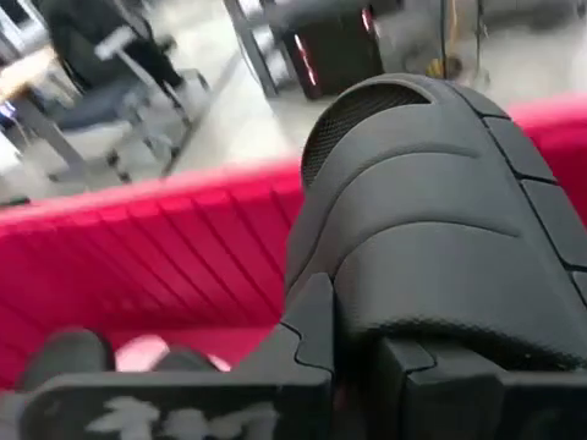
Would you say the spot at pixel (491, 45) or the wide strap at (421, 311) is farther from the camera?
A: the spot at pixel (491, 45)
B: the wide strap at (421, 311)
A
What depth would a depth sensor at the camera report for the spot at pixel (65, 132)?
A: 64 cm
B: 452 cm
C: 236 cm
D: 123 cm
C
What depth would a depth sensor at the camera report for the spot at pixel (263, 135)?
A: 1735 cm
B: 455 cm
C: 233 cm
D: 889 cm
C
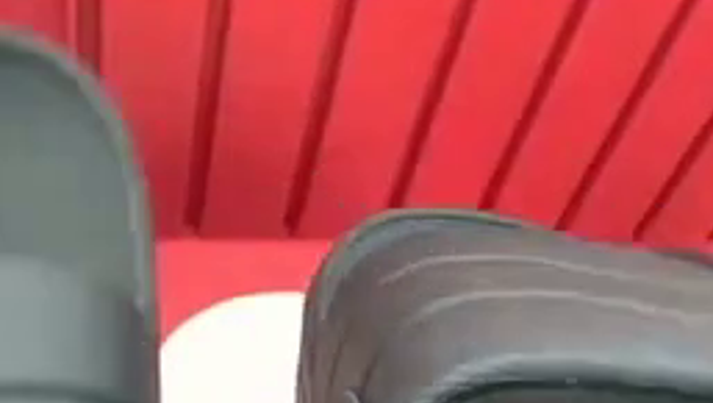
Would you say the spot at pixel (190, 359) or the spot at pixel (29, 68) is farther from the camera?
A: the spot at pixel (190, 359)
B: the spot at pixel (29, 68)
A
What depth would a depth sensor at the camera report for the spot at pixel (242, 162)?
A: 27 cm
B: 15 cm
A
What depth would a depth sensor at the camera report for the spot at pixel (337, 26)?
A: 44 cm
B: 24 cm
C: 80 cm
B
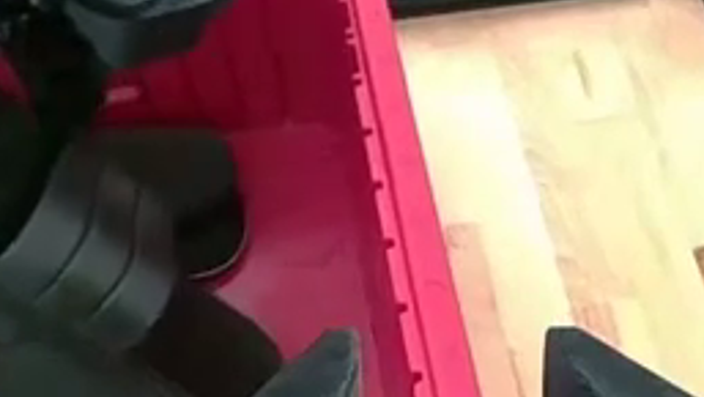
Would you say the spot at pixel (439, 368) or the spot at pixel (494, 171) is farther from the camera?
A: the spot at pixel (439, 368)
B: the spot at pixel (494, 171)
B
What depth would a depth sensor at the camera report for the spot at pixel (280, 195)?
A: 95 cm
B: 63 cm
B
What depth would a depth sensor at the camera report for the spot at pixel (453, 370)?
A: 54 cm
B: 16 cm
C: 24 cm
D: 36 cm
D
